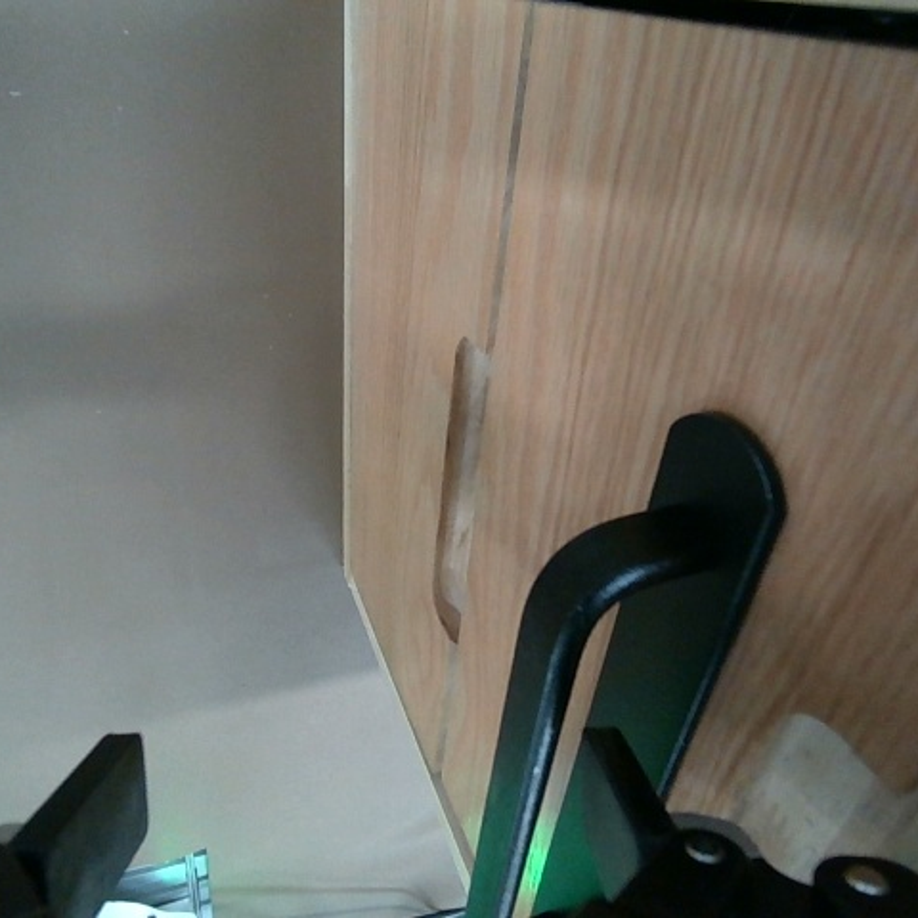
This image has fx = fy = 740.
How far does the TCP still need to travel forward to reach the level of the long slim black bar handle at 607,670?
0.012 m.
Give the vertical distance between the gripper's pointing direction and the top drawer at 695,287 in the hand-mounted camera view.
Up: 0.089 m.
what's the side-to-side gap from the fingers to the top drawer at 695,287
Right: 0.063 m.
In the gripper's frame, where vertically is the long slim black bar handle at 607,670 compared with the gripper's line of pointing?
Up: 0.003 m.
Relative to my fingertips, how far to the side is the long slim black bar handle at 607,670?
Right: 0.058 m.
